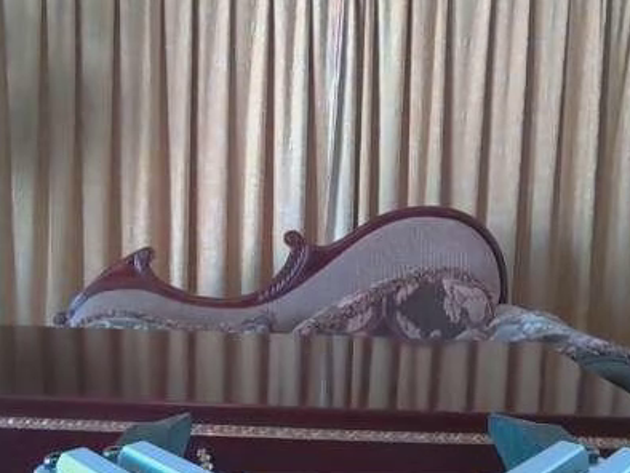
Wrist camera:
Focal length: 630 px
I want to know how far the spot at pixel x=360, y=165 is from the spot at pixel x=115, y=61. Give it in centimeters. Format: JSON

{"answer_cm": 120.9}

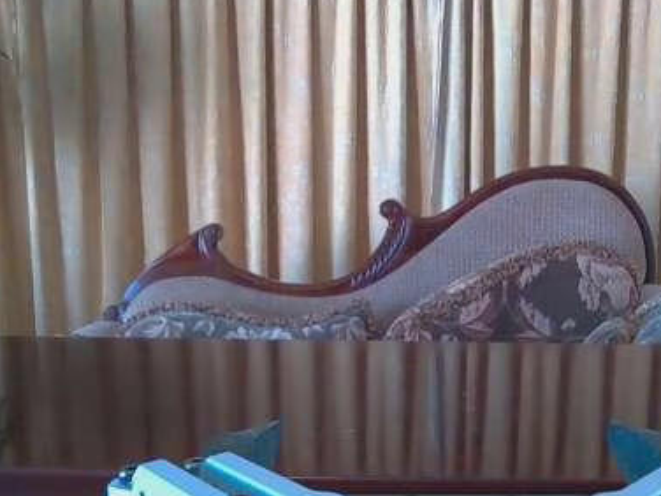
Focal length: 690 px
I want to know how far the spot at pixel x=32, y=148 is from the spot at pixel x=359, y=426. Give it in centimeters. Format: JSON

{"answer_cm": 252.2}

